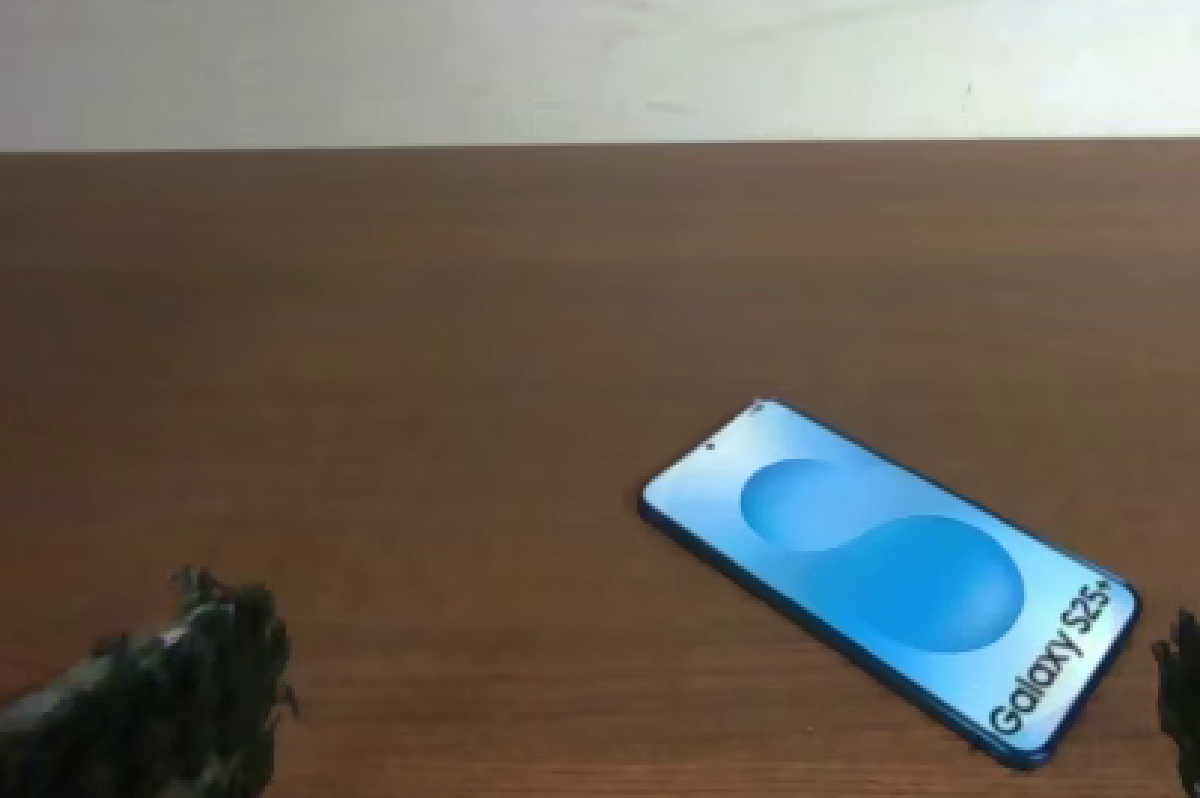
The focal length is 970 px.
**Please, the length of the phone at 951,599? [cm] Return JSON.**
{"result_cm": 15.5}

